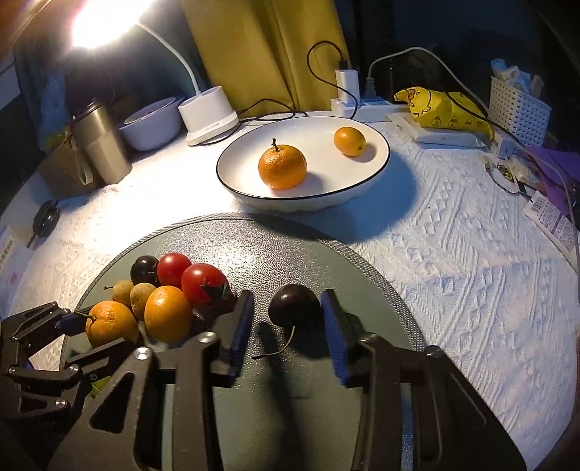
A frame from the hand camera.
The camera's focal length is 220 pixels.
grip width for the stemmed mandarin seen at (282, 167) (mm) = 43
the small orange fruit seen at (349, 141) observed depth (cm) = 20.9
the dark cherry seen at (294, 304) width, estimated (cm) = 2.8
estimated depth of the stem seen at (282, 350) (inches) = 4.5
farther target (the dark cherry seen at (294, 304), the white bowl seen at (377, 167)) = white bowl
